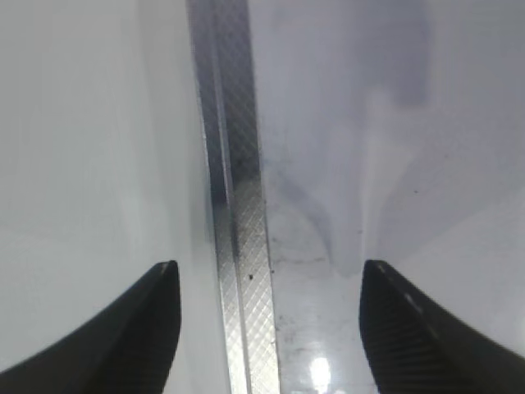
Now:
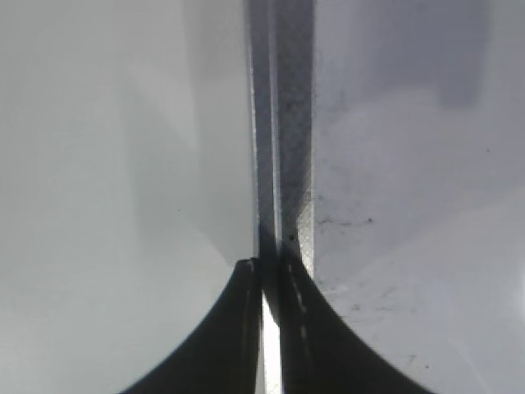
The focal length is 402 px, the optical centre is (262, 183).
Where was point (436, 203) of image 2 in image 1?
[375, 242]
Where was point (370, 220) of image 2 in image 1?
[319, 258]
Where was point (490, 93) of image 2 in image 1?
[411, 149]
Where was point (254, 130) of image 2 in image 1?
[214, 184]
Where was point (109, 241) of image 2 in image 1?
[89, 284]
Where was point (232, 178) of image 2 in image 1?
[197, 225]
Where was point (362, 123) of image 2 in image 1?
[305, 175]
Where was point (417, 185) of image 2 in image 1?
[358, 227]
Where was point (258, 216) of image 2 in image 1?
[221, 257]
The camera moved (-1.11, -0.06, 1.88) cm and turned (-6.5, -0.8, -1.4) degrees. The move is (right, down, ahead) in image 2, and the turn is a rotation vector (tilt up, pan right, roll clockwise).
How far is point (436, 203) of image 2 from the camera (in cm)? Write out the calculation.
Match in image 1: (375, 242)
Lens distortion: small
Without the rotation = (375, 242) rotated by (6.5, 0.8, 1.4) degrees = (379, 199)
Shift in x = 379 − 436 = -57 px
Pixels from centre = 379 − 262 = 117 px
Depth = (focal length × move right − pixels from centre × move ahead) ÷ shift = (402 × (-1.11) − 117 × 1.88) ÷ (-57) = (-446.22 − 219.96) ÷ (-57) = -666.18 ÷ (-57) = 11.7 cm
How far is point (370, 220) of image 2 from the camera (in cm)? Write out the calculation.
Match in image 1: (319, 258)
Lens distortion: small
Without the rotation = (319, 258) rotated by (6.5, 0.8, 1.4) degrees = (323, 213)
Shift in x = 323 − 370 = -47 px
Pixels from centre = 323 − 262 = 61 px
Depth = (focal length × move right − pixels from centre × move ahead) ÷ shift = (402 × (-1.11) − 61 × 1.88) ÷ (-47) = (-446.22 − 114.68) ÷ (-47) = -560.9 ÷ (-47) = 11.9 cm
